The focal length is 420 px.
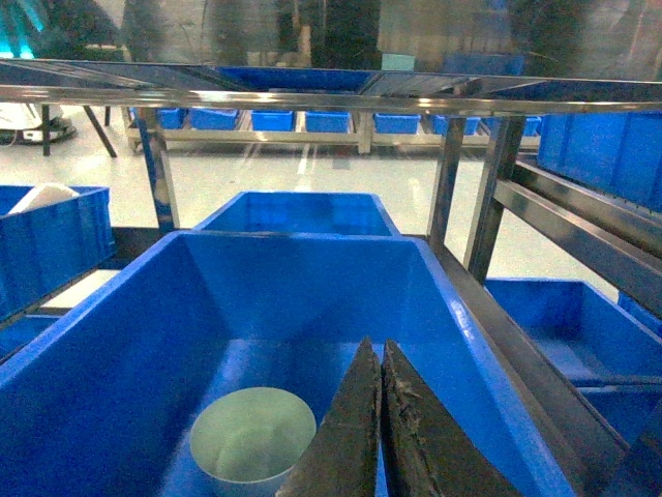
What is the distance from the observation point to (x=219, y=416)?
1.413 feet

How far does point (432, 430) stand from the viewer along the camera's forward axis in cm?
7.0

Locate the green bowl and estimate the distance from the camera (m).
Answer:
(250, 436), 0.448 m

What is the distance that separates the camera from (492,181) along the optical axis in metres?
0.931

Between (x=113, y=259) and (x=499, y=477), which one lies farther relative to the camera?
(x=113, y=259)

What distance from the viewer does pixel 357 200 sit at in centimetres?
103.0

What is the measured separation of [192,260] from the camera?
1.937 ft

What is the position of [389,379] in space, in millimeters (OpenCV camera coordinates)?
(10, 25, 83)

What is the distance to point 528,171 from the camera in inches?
34.67

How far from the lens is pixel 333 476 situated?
61mm

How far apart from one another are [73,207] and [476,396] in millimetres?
894

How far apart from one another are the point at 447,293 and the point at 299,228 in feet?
2.145

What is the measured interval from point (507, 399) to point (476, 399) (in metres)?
0.037

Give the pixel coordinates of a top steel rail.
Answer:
(331, 98)

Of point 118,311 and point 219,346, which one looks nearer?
point 118,311

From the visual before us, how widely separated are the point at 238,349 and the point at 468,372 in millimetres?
379

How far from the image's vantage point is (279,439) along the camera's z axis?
1.456ft

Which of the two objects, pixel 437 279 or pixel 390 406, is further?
pixel 437 279

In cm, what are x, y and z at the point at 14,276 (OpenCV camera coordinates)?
(-56.4, 3.4, 70.8)
